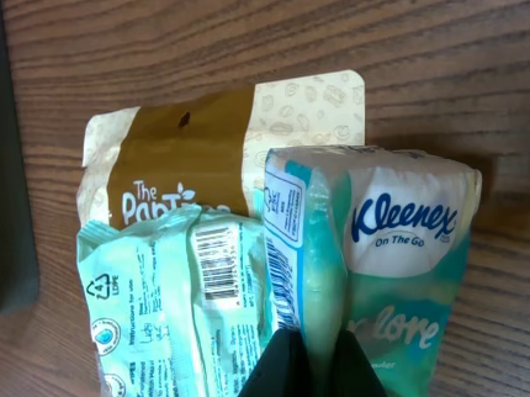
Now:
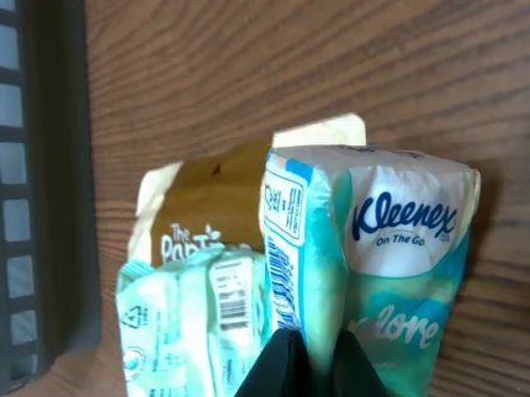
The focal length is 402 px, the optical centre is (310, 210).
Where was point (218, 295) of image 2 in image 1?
[201, 262]
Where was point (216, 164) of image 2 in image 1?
[184, 114]
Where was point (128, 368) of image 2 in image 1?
[101, 341]
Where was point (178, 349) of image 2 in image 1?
[157, 320]
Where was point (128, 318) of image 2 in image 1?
[95, 288]
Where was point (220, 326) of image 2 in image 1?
[204, 295]
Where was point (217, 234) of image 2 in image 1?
[191, 194]
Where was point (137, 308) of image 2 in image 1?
[104, 277]
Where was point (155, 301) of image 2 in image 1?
[126, 268]
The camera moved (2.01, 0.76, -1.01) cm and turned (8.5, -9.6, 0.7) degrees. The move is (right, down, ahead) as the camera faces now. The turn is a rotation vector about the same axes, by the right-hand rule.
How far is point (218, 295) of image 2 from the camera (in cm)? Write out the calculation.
In image 1: (201, 262)
Lens distortion: small
Without the rotation = (201, 262) rotated by (-8.5, 9.6, -0.7) degrees = (270, 323)
Disparity in x = 270 - 218 = 52 px
Pixels from centre = 270 - 310 = -40 px
Depth = (focal length * move right - pixels from centre * move ahead) / disparity = (402 * 2.01 - (-40) * (-1.01)) / 52 = (808.02 - 40.4) / 52 = 767.62 / 52 = 14.8 cm
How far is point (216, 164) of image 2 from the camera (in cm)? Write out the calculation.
In image 1: (184, 114)
Lens distortion: small
Without the rotation = (184, 114) rotated by (-8.5, 9.6, -0.7) degrees = (256, 179)
Disparity in x = 256 - 216 = 40 px
Pixels from centre = 256 - 310 = -54 px
Depth = (focal length * move right - pixels from centre * move ahead) / disparity = (402 * 2.01 - (-54) * (-1.01)) / 40 = (808.02 - 54.54) / 40 = 753.48 / 40 = 18.8 cm
